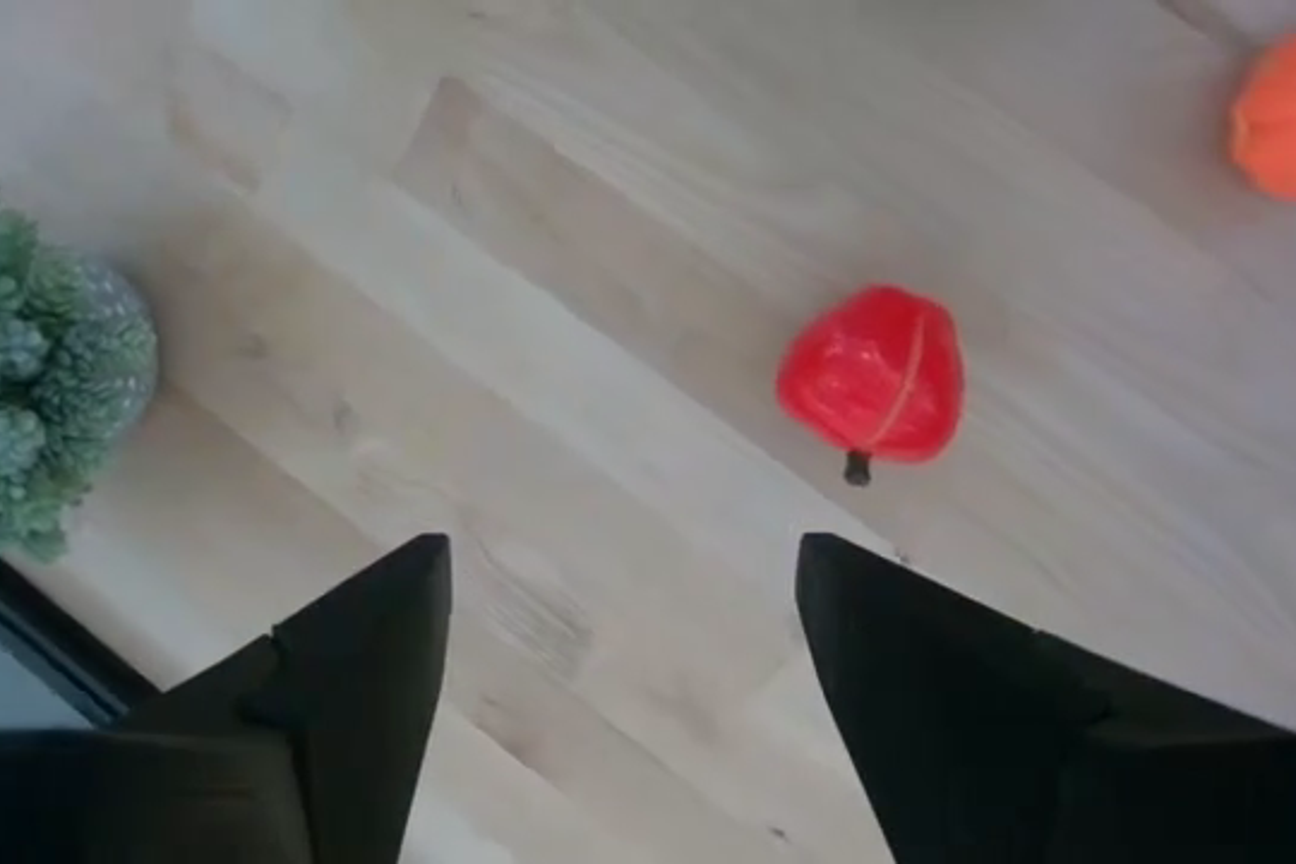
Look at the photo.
<question>the red toy fruit @ (872, 375), width
A: 2.6 cm B: 1.3 cm C: 5.5 cm D: 0.6 cm</question>
<answer>C: 5.5 cm</answer>
<question>How far away does the red toy fruit @ (872, 375) sit from the point where this was shot?
A: 11.3 cm B: 23.8 cm C: 5.4 cm D: 2.6 cm</question>
<answer>B: 23.8 cm</answer>
